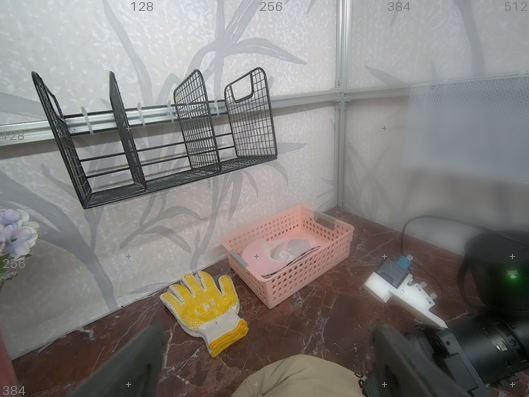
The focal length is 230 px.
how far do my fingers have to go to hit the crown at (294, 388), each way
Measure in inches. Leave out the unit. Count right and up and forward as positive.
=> (+1.2, -7.5, +3.1)
